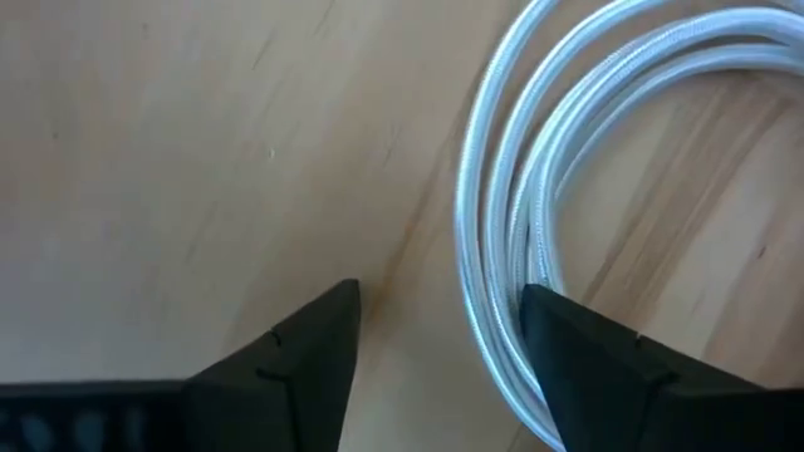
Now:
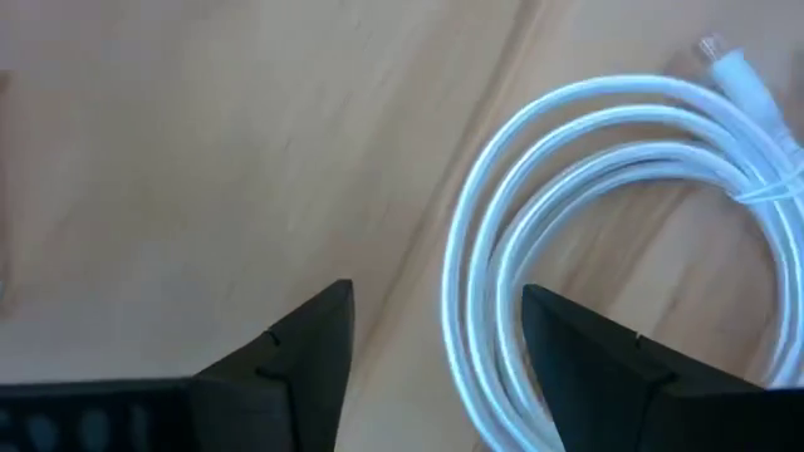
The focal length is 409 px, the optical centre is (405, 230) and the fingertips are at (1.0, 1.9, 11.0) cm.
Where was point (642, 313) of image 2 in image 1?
[719, 266]
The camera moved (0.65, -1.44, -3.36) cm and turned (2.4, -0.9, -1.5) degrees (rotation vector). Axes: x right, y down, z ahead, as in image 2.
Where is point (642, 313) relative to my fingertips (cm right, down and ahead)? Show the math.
Match in image 1: (719, 266)
Lens distortion: small
Without the rotation = (719, 266) rotated by (-2.4, 0.9, 1.5) degrees = (730, 292)
Shift in x = 730 - 642 = 88 px
Pixels from centre = 730 - 405 = 325 px
Depth = (focal length * move right - pixels from centre * move ahead) / shift = (409 * 0.65 - 325 * (-3.36)) / 88 = (265.85 - (-1092)) / 88 = 1357.85 / 88 = 15.4 cm
Right of the camera = (x - centre x) * depth / focal length = (642 - 405) * 15.4 / 409 = 8.9 cm
Down from the camera = (y - centre y) * depth / focal length = (313 - 230) * 15.4 / 409 = 3.1 cm
Offset = (right, down, depth) - fingertips = (8.9, 3.1, 15.4) - (1.0, 1.9, 11.0) = (7.9, 1.2, 4.4) cm
Between the fingers? no
